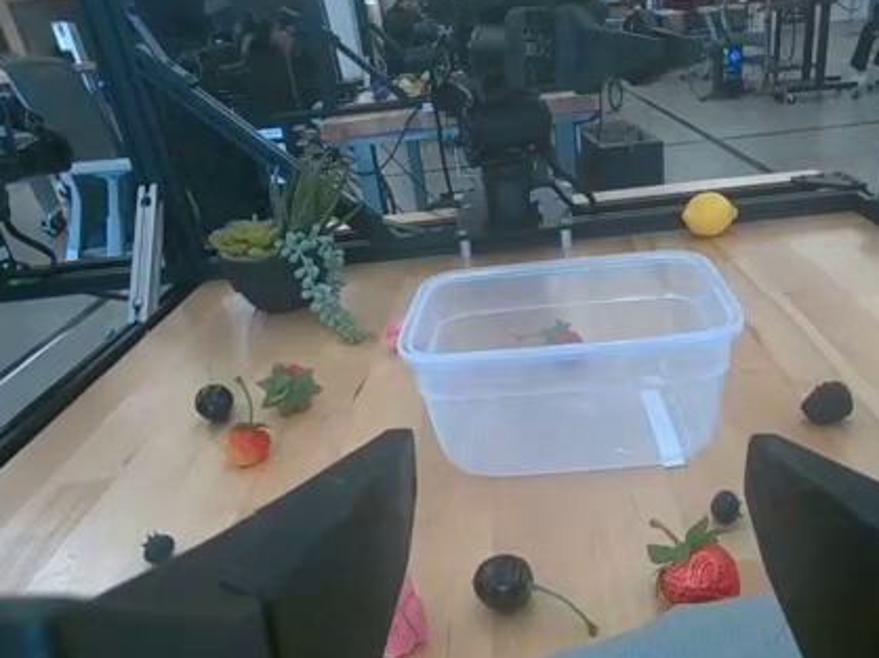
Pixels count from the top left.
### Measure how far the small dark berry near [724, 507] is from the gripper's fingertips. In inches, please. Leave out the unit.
9.1

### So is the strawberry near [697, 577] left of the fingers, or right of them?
right

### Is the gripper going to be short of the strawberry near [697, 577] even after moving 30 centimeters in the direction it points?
No

